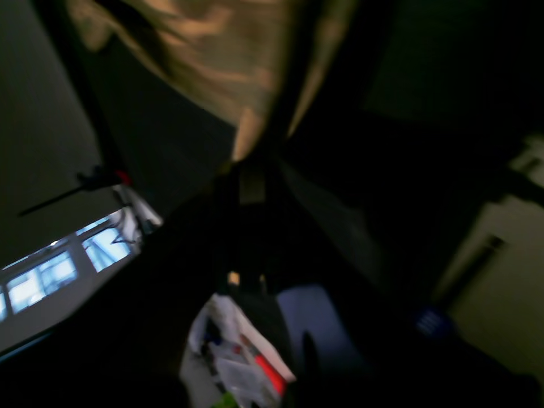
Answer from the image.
From where the picture was taken, the point at <234, 353> is about 59.0 cm away.
From the lens, the point at <464, 26> is about 10.2 cm away.
The distance separating the point at <464, 26> and the point at <170, 173> is roughly 34.8 cm.
Of the point at <448, 270> and the point at <2, 341>, the one nearer the lens is the point at <448, 270>.
